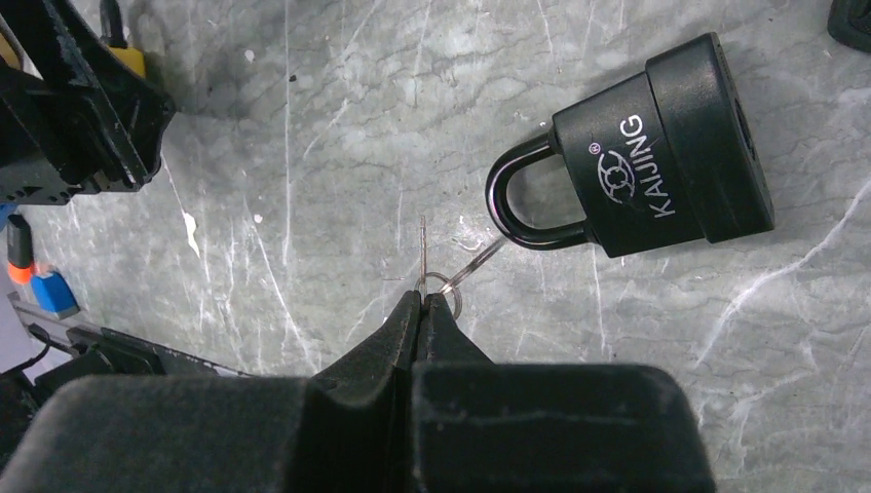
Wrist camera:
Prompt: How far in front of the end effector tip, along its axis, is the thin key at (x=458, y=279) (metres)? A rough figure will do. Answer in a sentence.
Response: The axial distance from the jaws to the thin key at (x=458, y=279) is 0.04 metres.

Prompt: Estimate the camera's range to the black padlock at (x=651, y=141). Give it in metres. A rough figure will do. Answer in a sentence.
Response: The camera's distance to the black padlock at (x=651, y=141) comes out to 0.13 metres.

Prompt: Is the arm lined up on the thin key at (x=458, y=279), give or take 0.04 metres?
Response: no

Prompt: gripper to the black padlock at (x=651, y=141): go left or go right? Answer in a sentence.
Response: The lateral correction needed for the black padlock at (x=651, y=141) is to the right.

